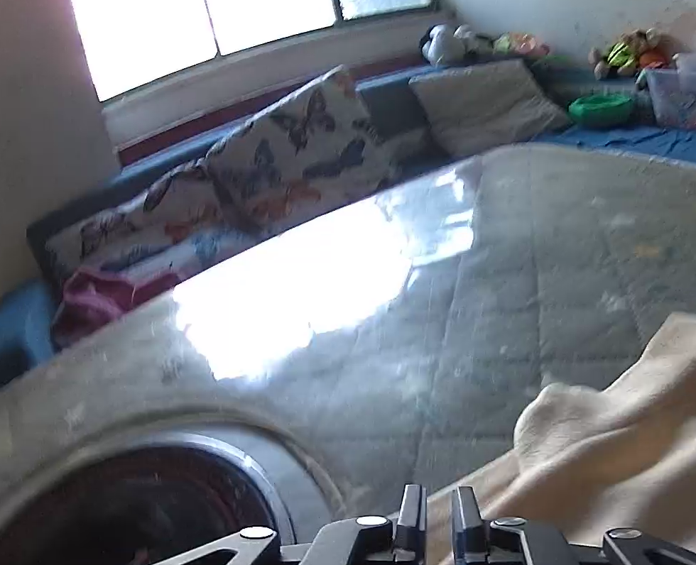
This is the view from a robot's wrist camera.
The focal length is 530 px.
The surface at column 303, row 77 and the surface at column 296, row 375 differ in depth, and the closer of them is the surface at column 296, row 375.
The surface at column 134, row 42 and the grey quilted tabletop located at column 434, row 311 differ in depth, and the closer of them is the grey quilted tabletop located at column 434, row 311.
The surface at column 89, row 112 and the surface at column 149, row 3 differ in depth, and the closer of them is the surface at column 89, row 112.
